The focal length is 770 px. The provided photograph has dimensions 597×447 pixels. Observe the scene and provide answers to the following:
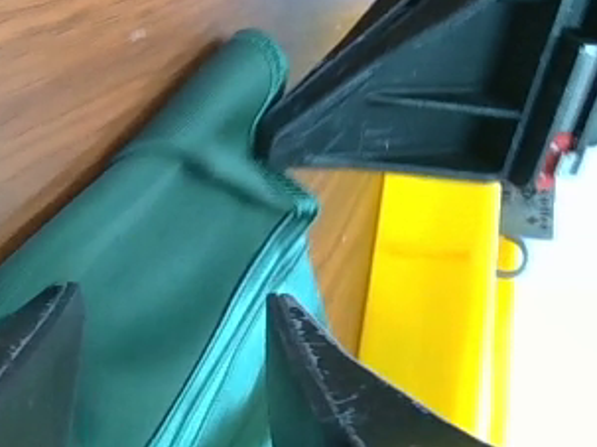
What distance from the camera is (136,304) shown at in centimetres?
17.8

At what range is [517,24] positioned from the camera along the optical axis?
24.2 cm

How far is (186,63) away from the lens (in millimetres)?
201

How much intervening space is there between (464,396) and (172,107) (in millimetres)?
237

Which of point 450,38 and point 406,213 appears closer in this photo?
point 450,38

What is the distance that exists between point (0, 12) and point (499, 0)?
6.17 inches

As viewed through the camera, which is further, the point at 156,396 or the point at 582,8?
the point at 582,8

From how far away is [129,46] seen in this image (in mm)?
173

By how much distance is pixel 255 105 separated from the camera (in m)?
0.223

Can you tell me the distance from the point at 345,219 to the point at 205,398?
0.178 meters

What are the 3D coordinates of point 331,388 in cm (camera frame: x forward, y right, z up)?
(9.6, 0.4, -2.0)

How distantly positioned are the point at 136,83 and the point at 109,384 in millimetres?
69

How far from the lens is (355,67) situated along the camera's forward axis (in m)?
0.232

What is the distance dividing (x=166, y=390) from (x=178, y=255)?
3.4 centimetres

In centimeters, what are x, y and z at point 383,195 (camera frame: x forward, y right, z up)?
(43.7, 4.6, 1.6)

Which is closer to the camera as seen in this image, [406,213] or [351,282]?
[351,282]

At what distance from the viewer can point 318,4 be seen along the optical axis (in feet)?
1.023

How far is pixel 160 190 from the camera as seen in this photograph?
184mm

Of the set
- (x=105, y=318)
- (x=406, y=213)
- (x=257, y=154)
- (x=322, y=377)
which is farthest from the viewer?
(x=406, y=213)

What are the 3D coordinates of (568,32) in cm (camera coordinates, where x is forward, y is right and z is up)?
(23.6, 8.0, 5.7)

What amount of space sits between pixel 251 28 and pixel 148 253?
0.313 ft

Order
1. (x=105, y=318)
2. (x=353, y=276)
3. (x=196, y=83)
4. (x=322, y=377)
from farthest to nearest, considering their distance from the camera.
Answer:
(x=353, y=276) → (x=196, y=83) → (x=105, y=318) → (x=322, y=377)

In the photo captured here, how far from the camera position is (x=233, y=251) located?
21.9 cm
